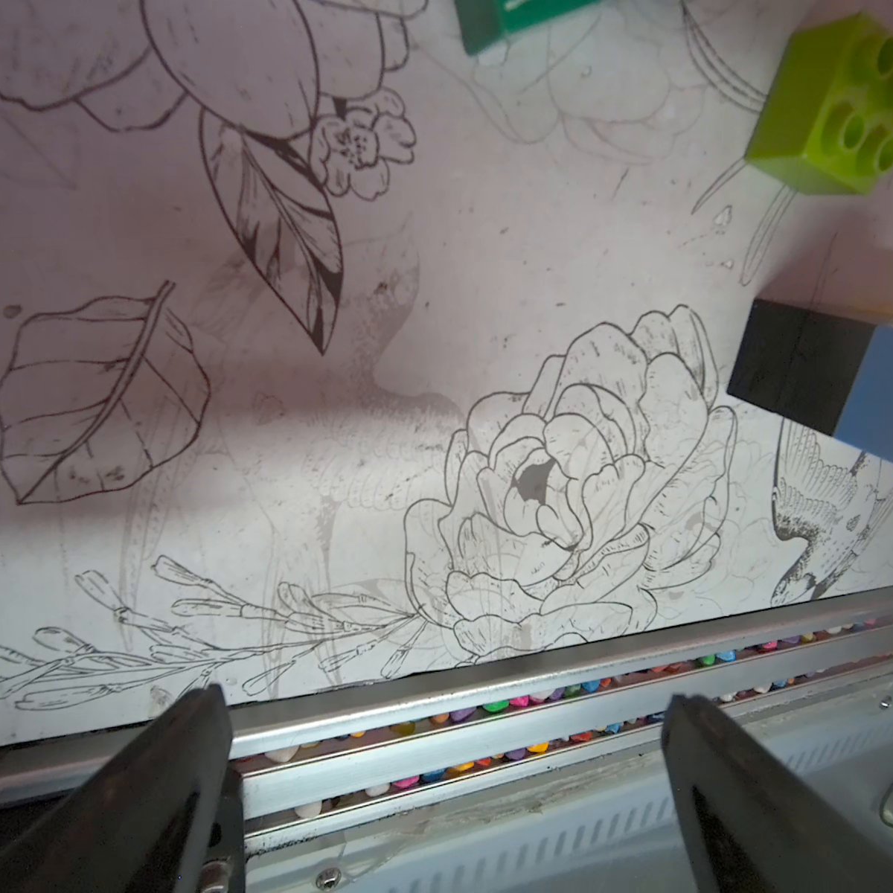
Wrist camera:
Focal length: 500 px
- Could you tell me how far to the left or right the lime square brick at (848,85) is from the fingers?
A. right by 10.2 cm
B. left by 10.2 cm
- A.
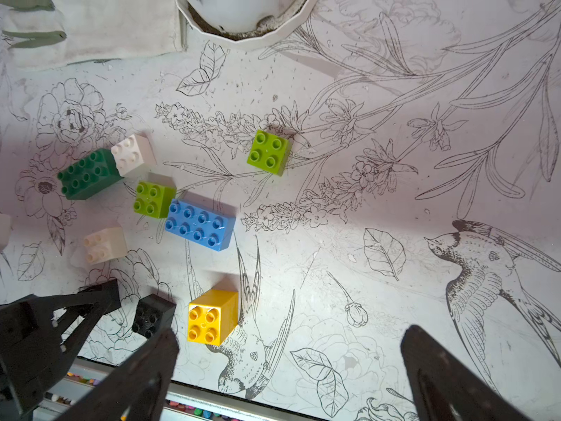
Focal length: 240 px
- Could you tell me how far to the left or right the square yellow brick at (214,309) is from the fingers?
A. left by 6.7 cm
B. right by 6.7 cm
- A.
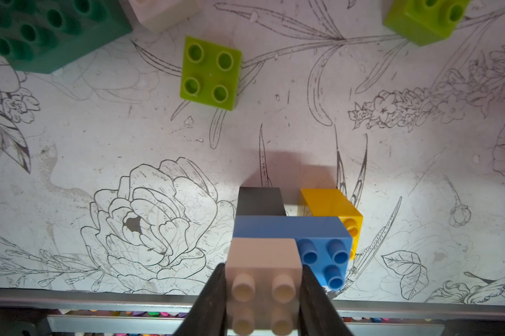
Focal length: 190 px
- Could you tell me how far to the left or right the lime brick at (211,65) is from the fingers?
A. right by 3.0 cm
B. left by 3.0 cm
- B.
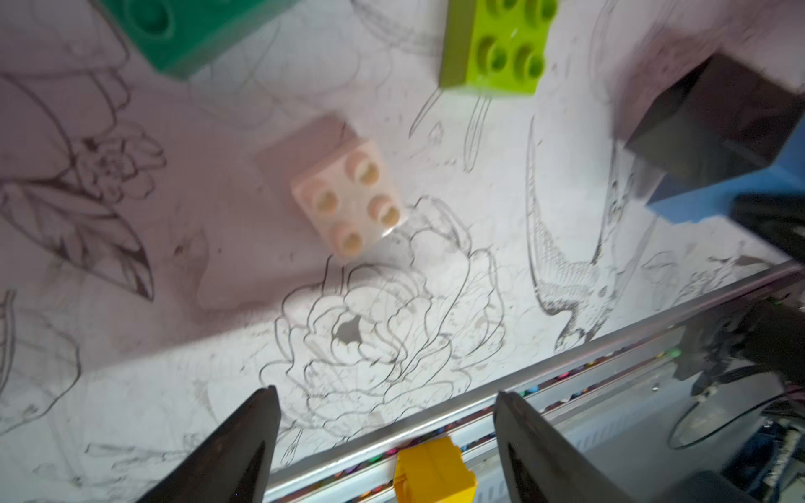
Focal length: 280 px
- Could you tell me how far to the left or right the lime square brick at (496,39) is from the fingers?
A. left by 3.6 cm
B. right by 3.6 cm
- B.
